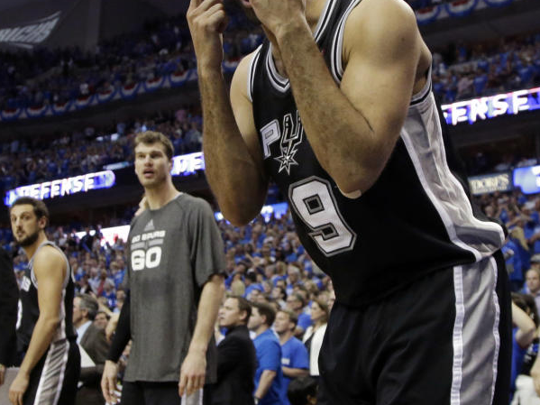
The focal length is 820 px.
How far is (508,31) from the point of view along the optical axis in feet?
86.1

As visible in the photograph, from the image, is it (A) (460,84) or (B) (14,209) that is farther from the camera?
(A) (460,84)

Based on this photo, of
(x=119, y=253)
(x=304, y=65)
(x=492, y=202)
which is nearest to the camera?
(x=304, y=65)

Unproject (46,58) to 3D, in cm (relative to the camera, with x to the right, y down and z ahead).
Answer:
(-1007, -649, 3631)

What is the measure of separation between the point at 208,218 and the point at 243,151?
210cm

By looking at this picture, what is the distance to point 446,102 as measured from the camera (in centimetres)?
2228

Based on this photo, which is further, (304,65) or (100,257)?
(100,257)

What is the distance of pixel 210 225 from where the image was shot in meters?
4.12

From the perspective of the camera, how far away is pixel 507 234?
6.87 feet

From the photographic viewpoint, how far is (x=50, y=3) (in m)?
37.0

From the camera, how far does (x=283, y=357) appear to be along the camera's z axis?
7.29m

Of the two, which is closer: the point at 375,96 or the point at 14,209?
the point at 375,96

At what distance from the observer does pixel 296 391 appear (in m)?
6.12

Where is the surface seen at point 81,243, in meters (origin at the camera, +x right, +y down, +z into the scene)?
(-6.10, 1.31, 26.33)

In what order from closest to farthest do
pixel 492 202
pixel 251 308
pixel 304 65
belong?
pixel 304 65 < pixel 251 308 < pixel 492 202

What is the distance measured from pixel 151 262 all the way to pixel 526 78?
18.7 meters

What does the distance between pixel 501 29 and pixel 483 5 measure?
209 centimetres

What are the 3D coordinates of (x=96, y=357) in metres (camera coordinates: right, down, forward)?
(-1.53, 1.36, 7.21)

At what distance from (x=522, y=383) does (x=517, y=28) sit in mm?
22374

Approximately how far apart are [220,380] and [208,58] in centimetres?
422

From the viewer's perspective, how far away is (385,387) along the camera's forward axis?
1.78 metres

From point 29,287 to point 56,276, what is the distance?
43 centimetres

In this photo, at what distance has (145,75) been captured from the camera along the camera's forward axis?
1240 inches
